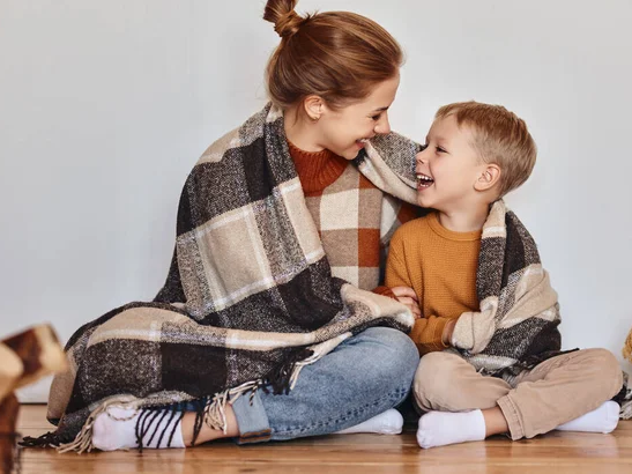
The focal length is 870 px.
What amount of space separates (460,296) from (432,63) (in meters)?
0.61

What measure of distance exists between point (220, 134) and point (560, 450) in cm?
111

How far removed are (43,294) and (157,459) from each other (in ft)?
2.87

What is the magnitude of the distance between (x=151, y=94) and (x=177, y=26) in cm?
17

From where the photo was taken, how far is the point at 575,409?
5.27ft

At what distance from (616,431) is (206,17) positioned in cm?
130

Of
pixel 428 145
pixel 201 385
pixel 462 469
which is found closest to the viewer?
pixel 462 469

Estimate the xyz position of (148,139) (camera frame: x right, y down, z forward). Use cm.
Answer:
(-41, -24, 213)

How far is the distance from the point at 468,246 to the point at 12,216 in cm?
110

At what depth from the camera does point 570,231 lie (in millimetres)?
2109

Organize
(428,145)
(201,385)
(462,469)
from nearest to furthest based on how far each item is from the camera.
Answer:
(462,469)
(201,385)
(428,145)

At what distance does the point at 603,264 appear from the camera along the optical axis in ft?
6.93

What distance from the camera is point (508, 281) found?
1751mm

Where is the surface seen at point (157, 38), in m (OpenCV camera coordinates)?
(-0.38, -0.48, 2.11)

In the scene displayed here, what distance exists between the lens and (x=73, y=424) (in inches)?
61.3

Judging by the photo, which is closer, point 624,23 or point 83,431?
point 83,431

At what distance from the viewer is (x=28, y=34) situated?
6.89 ft

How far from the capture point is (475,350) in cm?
171

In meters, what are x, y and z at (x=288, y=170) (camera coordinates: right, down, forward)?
(-0.06, -0.13, 1.76)

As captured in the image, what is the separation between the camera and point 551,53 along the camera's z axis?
208 centimetres

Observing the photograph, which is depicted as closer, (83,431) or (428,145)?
(83,431)

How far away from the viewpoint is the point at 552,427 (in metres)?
1.59

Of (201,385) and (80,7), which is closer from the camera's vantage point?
(201,385)
